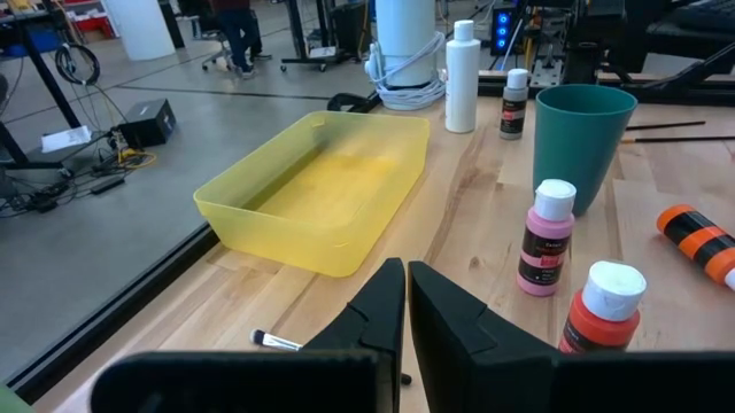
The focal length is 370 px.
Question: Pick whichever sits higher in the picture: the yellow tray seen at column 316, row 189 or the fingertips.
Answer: The yellow tray seen at column 316, row 189

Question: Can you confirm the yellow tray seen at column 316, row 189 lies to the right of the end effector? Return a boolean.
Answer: False

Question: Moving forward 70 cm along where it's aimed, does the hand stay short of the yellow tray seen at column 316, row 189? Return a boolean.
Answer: False

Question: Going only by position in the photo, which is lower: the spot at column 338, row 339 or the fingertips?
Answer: The spot at column 338, row 339

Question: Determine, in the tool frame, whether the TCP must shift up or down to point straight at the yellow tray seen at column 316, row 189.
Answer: Down

